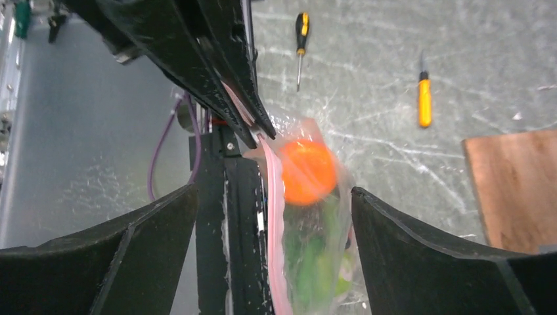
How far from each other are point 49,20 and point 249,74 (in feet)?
2.419

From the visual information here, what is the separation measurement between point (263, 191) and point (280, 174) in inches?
12.33

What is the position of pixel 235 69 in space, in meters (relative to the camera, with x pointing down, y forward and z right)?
(-0.045, 0.147, -0.025)

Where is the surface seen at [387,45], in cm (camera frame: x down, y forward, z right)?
(-20.8, 53.2, 19.5)

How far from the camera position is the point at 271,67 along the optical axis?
0.548 meters

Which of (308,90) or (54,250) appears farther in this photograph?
(308,90)

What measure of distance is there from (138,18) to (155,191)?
456 millimetres

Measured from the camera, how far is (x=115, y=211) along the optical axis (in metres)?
0.506

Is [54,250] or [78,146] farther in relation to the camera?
[78,146]

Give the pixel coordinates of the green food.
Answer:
[312,263]

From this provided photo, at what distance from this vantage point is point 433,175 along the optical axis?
1.518 feet

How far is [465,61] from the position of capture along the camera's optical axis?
0.506m

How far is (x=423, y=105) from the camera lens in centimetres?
48.1

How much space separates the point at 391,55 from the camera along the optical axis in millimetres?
526

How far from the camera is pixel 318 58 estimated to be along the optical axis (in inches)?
21.31

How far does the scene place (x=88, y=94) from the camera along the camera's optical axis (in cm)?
57.6

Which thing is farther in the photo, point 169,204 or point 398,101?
point 398,101

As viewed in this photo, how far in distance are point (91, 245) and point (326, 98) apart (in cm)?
48.3
